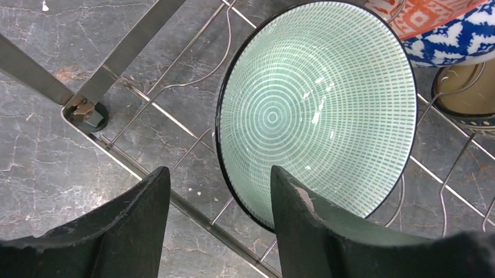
How much does the wrist need to advance for the fingertips to be even with the blue-and-white bowl at (471, 35) in mm? A rough figure will do. Just the number. Answer: 47
Find the left/right offset of the blue-and-white bowl at (471, 35) relative to the tips of the gripper. [mm] A rough figure will do. Just the number. Count right as positive. Answer: +122
